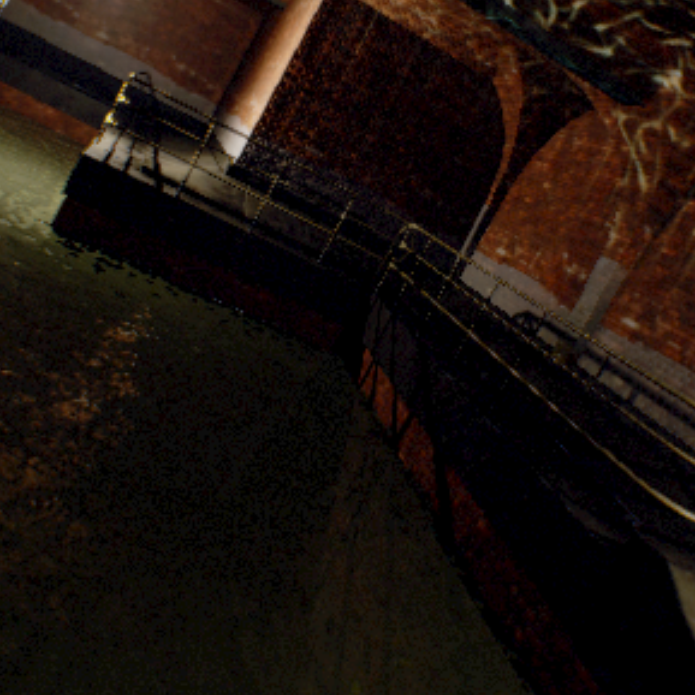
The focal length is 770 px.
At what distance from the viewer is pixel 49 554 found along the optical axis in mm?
11508

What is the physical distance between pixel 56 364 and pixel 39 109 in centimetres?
1066

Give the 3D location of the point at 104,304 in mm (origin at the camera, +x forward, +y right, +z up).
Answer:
(11981, -3691, 786)

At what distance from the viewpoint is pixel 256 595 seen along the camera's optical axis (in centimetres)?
1190

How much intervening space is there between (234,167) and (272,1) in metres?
6.37

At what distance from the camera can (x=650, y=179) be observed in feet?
33.9

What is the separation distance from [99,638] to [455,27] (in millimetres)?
10607

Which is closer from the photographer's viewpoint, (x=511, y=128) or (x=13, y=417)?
(x=13, y=417)

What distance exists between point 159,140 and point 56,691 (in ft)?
36.9

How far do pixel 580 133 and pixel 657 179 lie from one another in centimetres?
345

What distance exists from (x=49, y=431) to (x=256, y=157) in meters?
5.70

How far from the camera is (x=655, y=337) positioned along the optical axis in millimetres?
9929

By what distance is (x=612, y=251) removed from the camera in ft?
36.0

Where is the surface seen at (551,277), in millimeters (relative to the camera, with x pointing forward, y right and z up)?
(12494, 3359, 1240)

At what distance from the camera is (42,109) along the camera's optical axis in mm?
19735

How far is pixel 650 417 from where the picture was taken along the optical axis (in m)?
9.57

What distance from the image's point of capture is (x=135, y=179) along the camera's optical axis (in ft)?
37.2

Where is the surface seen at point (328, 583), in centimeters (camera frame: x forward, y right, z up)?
(1048, -22, -280)

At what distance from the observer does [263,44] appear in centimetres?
1882
